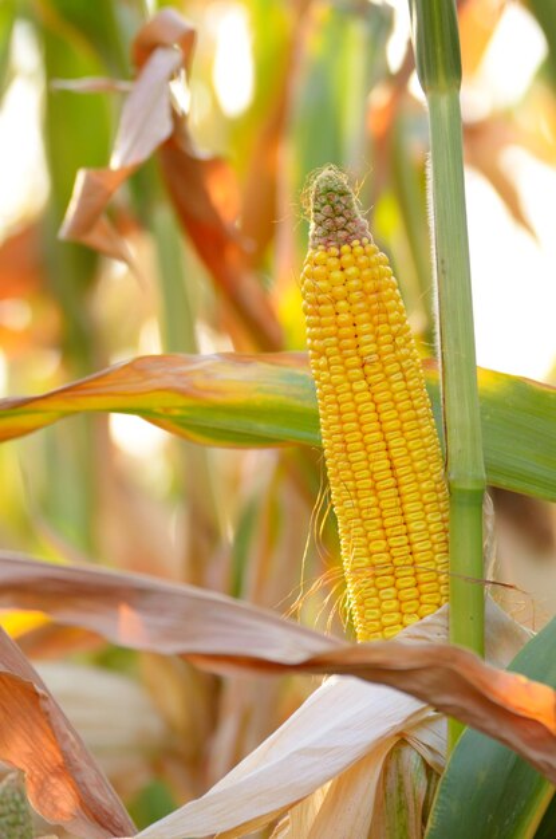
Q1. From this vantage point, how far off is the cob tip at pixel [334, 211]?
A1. 79.0 centimeters.

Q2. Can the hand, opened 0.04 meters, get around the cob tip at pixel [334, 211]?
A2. Yep.

